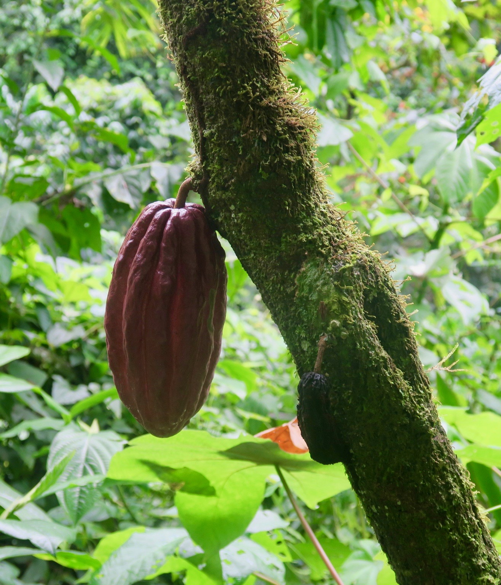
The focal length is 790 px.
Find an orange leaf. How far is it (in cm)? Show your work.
Position in the image: (286, 437)
Edge pixels: (262, 430), (307, 446)
Size in pixels = sqrt((307 - 262)**2 + (446 - 430)**2) = 48 px
True size ~ 4.6 cm
Depth = focal length * true size / size in pixels = 790 * 4.6 / 48 = 75.7 cm
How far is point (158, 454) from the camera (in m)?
0.750
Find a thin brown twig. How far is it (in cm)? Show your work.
Position in the image: (320, 354)
Edge pixels: (316, 373), (324, 334)
Size in pixels = sqrt((324 - 316)**2 + (373 - 334)**2) = 40 px
True size ~ 2.9 cm
Depth = focal length * true size / size in pixels = 790 * 2.9 / 40 = 57.3 cm
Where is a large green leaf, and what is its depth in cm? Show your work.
Position in the image: (225, 478)
Edge pixels: (109, 469), (346, 488)
Size in pixels = sqrt((346 - 109)**2 + (488 - 469)**2) = 238 px
True size ~ 22.7 cm
Depth = focal length * true size / size in pixels = 790 * 22.7 / 238 = 75.3 cm
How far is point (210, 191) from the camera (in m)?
0.620
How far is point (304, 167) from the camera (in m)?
0.603
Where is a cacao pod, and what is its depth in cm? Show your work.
Position in the image: (166, 315)
Edge pixels: (157, 436), (173, 199)
Size in pixels = sqrt((173 - 157)**2 + (436 - 199)**2) = 238 px
True size ~ 20.0 cm
Depth = focal length * true size / size in pixels = 790 * 20.0 / 238 = 66.4 cm
